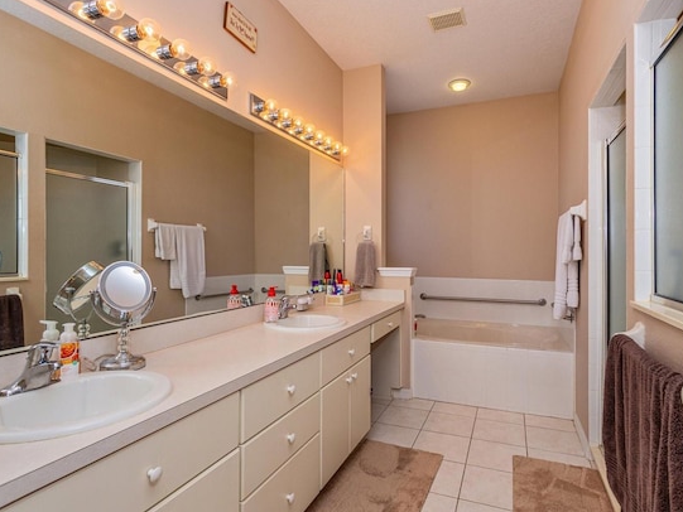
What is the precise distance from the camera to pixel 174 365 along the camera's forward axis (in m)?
1.33

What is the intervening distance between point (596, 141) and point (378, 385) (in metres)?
2.26

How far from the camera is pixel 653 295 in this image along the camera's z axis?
47.2 inches

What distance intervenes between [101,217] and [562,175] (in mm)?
3216

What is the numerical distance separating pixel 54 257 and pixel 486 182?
339cm

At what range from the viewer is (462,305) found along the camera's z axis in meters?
3.71

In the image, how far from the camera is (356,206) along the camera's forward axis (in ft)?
10.1

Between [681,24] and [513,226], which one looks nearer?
[681,24]

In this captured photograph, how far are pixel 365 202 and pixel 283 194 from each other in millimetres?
849

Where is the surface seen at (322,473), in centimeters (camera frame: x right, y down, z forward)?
(-8, 98, 172)

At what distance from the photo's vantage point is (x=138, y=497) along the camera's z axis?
897mm

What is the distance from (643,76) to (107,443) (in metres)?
1.84

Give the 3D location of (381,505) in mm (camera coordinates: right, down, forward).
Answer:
(191, 1159, 1769)

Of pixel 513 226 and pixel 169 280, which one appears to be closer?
pixel 169 280

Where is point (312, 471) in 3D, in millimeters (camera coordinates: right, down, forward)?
(-121, 916, 1633)

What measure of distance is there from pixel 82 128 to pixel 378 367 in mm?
2499

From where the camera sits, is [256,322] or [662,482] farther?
[256,322]

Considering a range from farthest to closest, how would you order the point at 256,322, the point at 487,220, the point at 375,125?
the point at 487,220
the point at 375,125
the point at 256,322

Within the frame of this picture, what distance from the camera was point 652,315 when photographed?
1095mm

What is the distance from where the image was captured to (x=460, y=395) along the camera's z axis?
293 centimetres

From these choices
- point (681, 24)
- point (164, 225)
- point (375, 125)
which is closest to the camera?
point (681, 24)

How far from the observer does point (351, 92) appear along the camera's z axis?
3.13 metres

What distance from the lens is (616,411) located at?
3.85ft
